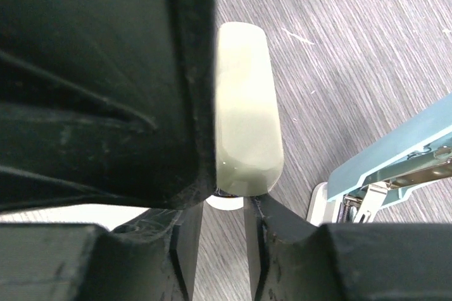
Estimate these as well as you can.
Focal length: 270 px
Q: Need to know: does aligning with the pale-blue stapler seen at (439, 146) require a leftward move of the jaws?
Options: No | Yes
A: No
